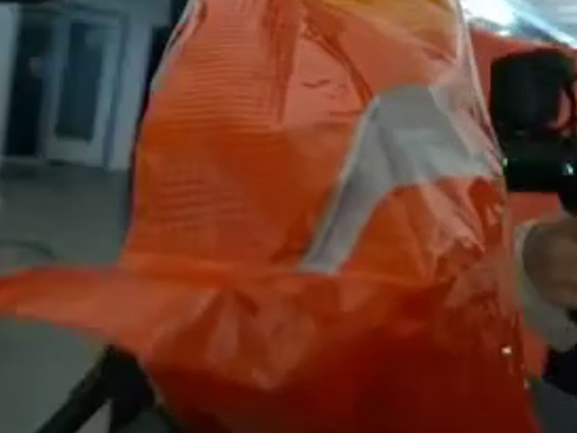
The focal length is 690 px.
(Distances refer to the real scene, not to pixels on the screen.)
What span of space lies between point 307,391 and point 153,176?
3.0cm

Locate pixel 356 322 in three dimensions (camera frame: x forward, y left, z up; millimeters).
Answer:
(67, -7, -10)

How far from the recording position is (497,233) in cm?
7.3

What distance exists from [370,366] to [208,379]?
16 millimetres

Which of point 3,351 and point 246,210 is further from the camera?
point 3,351

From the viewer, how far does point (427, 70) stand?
0.081 meters

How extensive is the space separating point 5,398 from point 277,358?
10.082 feet

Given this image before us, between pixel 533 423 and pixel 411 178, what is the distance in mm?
28

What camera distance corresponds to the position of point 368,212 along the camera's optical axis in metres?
0.073

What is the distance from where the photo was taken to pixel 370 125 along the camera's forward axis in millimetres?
77

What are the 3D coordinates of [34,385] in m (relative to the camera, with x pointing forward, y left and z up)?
(2.974, 1.112, -0.743)

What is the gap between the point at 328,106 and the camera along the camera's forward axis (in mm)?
79

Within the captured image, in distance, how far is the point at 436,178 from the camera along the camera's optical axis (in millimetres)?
74

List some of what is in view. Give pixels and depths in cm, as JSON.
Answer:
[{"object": "packet", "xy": [330, 235], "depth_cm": 7.2}]

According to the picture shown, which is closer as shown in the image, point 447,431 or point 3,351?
point 447,431

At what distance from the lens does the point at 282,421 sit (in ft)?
0.217

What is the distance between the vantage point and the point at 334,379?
66 millimetres

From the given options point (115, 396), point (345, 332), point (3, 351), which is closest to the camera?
point (345, 332)
